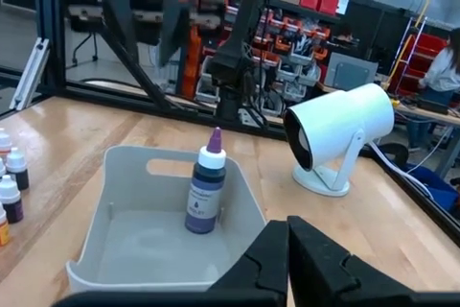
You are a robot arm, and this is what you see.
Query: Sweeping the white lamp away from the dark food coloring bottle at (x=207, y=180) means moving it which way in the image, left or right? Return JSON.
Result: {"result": "right"}
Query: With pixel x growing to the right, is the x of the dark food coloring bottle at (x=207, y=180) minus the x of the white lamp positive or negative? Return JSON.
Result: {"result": "negative"}
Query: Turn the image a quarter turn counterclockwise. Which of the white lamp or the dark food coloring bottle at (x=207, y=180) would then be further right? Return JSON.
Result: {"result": "the dark food coloring bottle"}
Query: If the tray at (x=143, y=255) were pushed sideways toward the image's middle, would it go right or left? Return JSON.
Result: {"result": "right"}
